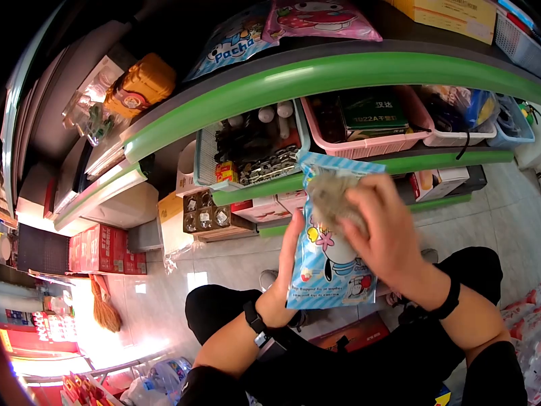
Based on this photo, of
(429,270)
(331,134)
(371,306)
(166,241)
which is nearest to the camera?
(429,270)

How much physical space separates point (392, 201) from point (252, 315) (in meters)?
0.26

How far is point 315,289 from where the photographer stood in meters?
0.26

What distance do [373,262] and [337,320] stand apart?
73.7 cm

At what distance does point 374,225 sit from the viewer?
0.21 meters

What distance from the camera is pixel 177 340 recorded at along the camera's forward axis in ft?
3.87

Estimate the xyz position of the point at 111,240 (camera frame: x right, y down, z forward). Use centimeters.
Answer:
(-106.0, 21.7, 106.2)

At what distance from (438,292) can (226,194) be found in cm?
48.5

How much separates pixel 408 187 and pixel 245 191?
61.6cm

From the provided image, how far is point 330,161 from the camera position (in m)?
0.28

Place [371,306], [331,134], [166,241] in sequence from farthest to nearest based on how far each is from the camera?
[166,241] → [371,306] → [331,134]

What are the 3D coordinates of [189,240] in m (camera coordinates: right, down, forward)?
(-0.350, 0.153, 0.831)

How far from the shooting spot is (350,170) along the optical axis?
28.9 centimetres

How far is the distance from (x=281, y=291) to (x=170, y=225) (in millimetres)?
796

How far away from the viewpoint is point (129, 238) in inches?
46.20

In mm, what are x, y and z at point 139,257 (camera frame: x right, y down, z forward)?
(-972, 372, 1272)

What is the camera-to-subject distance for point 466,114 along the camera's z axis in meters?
0.25

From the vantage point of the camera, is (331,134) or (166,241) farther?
(166,241)

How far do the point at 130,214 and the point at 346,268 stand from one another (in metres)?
1.09

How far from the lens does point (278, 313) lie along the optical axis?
0.28m

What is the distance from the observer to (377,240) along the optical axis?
0.21 m
